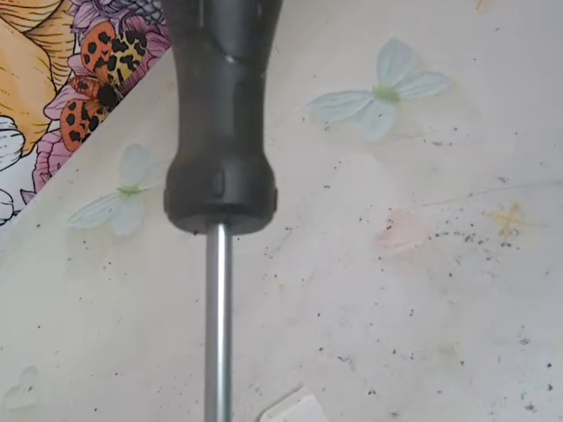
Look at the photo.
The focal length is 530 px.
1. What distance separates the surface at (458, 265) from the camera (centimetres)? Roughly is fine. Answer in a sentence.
It's about 34 centimetres away.
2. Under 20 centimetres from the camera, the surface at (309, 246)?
No
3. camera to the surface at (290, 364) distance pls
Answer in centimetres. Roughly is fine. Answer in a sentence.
The surface at (290, 364) sits about 33 centimetres away.
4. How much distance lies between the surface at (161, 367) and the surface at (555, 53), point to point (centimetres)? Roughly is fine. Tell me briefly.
Estimated: 37 centimetres.
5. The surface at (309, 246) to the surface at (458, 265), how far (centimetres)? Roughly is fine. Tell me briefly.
Straight line: 10 centimetres.
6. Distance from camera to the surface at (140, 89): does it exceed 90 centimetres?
No
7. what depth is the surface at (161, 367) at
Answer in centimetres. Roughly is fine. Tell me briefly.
Maybe 36 centimetres.
